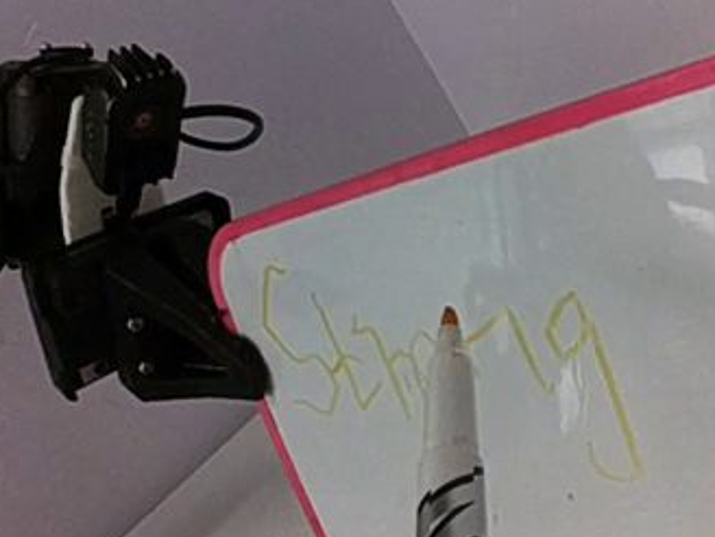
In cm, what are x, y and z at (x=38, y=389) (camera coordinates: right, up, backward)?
(-32.2, -12.4, -70.8)

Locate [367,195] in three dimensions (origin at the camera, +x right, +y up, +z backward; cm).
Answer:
(0.3, 2.0, -20.7)

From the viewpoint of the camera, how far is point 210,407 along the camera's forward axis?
81.5 cm

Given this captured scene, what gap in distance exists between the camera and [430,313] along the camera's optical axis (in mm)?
204

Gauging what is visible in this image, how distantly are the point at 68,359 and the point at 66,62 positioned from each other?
0.477ft

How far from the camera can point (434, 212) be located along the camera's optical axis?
19.1cm

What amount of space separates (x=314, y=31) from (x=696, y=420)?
755mm

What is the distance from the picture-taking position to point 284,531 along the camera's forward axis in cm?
61.4

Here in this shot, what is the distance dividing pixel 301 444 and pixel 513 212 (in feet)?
0.438

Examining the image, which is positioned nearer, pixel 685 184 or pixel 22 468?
pixel 685 184

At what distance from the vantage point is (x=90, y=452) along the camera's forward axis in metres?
0.739

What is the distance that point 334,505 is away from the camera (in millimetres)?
267

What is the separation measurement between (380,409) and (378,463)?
0.022 meters

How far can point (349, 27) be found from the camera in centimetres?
85.8

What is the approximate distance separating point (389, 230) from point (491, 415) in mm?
58

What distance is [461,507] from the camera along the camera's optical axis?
103 millimetres

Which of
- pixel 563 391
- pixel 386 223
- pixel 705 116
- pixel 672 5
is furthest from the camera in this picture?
pixel 672 5

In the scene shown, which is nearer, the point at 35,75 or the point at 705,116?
the point at 705,116

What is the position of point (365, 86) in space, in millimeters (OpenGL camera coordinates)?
(7, 216, -875)

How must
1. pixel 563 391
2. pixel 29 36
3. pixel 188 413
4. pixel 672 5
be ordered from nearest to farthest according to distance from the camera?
pixel 563 391 < pixel 672 5 < pixel 29 36 < pixel 188 413

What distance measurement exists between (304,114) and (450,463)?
763 millimetres

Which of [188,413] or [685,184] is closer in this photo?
[685,184]

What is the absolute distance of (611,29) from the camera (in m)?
0.645
